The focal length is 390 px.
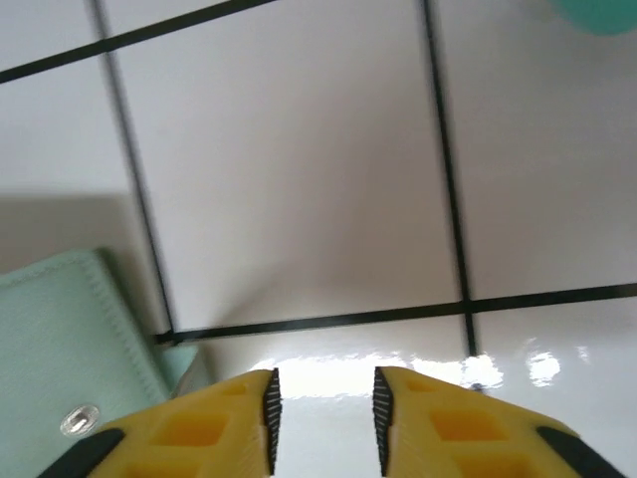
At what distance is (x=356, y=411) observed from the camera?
131mm

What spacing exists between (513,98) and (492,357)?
0.075 metres

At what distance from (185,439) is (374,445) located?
3.23 inches

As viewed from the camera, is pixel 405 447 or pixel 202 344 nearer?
pixel 405 447

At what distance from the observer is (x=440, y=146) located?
0.364 feet

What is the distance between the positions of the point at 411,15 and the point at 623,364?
115 millimetres

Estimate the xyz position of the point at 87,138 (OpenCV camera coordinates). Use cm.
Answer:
(-7.9, -3.6, 13.3)

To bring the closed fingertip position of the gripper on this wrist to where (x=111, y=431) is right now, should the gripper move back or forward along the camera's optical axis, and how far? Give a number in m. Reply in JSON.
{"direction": "back", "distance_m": 0.030}

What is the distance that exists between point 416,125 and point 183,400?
0.091 meters

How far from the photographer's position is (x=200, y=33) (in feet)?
0.390

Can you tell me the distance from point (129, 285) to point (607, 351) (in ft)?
0.504

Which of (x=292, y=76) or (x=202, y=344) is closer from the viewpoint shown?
(x=292, y=76)

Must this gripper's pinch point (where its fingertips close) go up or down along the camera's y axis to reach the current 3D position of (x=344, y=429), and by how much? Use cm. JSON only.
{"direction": "down", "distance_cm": 2.9}

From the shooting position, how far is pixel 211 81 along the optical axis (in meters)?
0.121

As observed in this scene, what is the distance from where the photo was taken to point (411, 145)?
11.3cm

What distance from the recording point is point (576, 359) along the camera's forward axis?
0.114m

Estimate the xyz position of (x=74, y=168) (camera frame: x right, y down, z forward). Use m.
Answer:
(-0.085, -0.026, 0.136)

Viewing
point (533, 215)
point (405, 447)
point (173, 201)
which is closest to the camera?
point (405, 447)

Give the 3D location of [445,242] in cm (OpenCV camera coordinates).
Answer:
(3.7, 0.0, 11.5)

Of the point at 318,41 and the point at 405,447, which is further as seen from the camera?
the point at 318,41

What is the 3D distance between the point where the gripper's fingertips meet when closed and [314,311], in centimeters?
3.7

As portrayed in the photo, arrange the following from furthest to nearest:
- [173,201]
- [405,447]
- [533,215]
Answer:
[173,201] → [533,215] → [405,447]

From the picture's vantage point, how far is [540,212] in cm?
10.9

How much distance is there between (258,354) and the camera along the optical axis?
0.440 ft

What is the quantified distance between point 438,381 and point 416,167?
0.061 meters

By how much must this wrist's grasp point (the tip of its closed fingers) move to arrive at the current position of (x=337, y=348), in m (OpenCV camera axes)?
(0.004, 0.000, 0.035)

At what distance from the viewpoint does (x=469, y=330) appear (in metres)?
0.118
